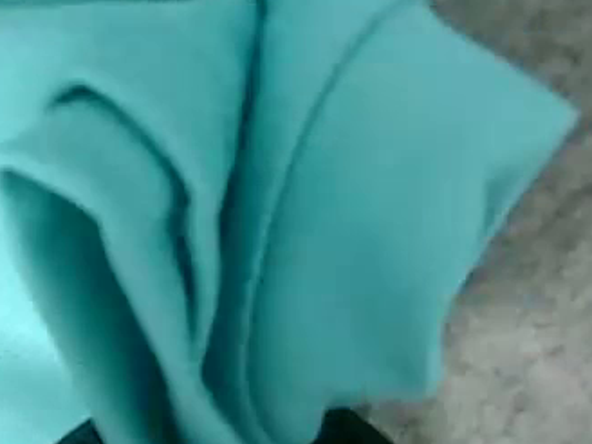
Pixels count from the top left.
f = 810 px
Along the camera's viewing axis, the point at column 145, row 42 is 0.089 meters out.
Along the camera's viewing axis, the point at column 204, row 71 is 0.091 meters out.
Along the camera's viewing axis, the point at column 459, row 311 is 0.120 meters out.
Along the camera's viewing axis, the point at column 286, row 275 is 0.104 meters out.
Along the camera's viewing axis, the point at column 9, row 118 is 0.094 meters out.
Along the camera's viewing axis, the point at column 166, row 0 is 0.091 meters out.
